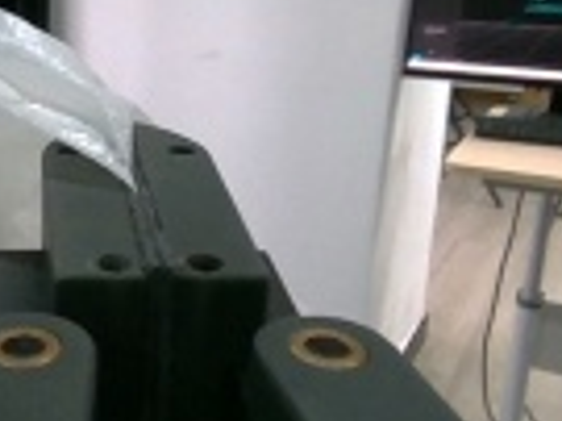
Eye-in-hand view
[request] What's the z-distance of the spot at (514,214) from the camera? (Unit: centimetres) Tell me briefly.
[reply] Around 386 centimetres.
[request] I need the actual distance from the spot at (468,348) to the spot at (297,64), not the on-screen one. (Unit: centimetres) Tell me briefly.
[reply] Straight line: 106 centimetres.
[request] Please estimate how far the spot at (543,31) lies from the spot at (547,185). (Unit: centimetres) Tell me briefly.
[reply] Roughly 41 centimetres.
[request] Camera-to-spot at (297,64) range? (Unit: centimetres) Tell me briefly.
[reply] Approximately 183 centimetres.
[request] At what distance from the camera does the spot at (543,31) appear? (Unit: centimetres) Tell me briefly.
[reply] The depth is 177 centimetres.
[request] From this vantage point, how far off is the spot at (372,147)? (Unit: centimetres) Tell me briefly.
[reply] Depth: 185 centimetres.
